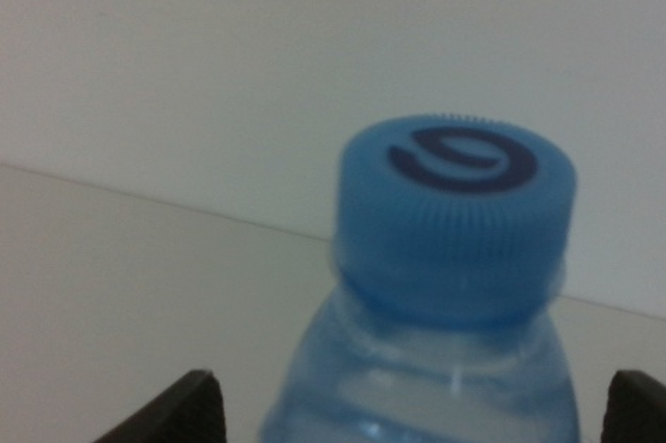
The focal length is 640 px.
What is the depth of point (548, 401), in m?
0.281
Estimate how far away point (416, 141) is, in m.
0.333
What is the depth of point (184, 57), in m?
0.344
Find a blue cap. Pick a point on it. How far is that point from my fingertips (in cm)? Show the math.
Where the fingertips would meet: pixel (418, 412), depth ≈ 11.9 cm
Blue cap: pixel (457, 184), depth ≈ 33.7 cm
Forward = object depth − fingertip depth = 33.7 − 11.9 = 21.8 cm
Right of the fingertips ≈ 3.3 cm
Down from the fingertips ≈ -6.3 cm
Straight-line distance = √(forward² + right² + down²) = √(21.8² + 3.3² + (-6.3)²) = 22.9 cm
